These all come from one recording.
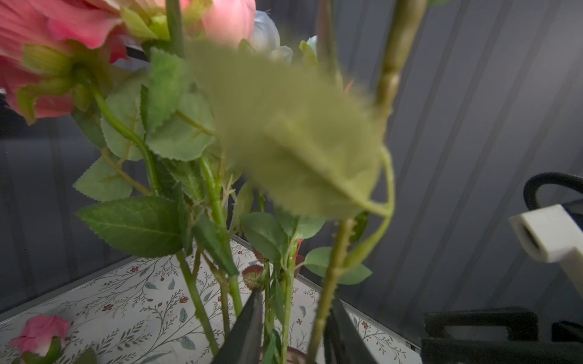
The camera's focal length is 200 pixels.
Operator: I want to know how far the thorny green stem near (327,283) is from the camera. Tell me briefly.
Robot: About 8.1cm.
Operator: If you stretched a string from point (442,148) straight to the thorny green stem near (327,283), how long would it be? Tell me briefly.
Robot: Estimated: 43.8cm.
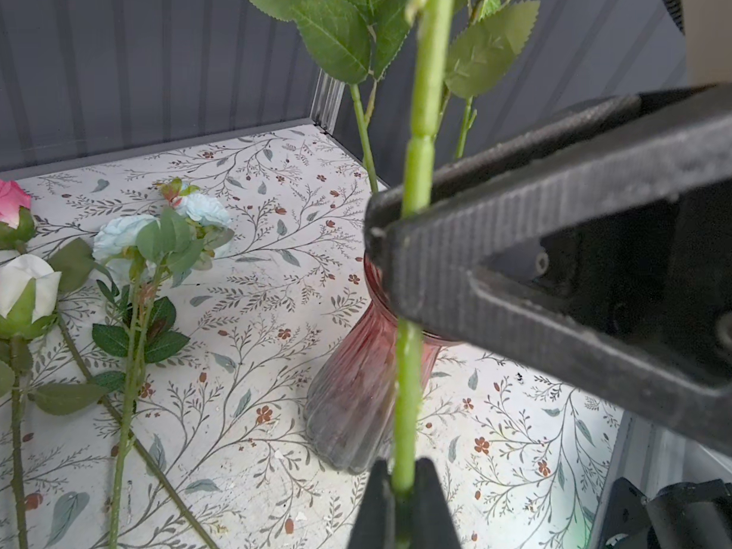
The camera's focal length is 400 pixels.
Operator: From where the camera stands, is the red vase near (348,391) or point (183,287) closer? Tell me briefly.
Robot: The red vase near (348,391) is nearer the lens.
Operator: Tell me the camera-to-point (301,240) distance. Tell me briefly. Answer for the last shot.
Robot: Point (301,240) sits about 57.4cm away.
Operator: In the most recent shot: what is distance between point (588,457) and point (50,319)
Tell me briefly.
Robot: Somewhere around 58.0cm.
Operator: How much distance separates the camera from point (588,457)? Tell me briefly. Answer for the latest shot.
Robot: That's 47.6cm.
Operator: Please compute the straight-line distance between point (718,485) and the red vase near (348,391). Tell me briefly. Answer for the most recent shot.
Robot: ~31.3cm
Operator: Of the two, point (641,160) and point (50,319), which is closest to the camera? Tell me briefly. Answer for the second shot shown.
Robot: Going with point (641,160).
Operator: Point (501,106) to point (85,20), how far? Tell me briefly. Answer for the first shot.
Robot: Around 52.7cm, point to point.
